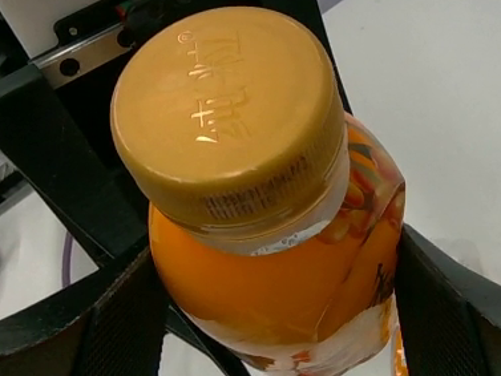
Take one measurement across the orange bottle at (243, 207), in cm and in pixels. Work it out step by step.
Physical size ≈ 5.8 cm
Endpoints: (156, 262), (366, 132)
Apparent size = sqrt((366 - 156)^2 + (262 - 132)^2) = 247 px
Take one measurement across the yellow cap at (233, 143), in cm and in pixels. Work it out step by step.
Physical size ≈ 4.4 cm
Endpoints: (197, 14), (259, 233)
Apparent size = sqrt((259 - 197)^2 + (233 - 14)^2) = 228 px
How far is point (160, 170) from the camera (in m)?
0.083
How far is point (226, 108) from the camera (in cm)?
8.8
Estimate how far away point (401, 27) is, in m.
0.640
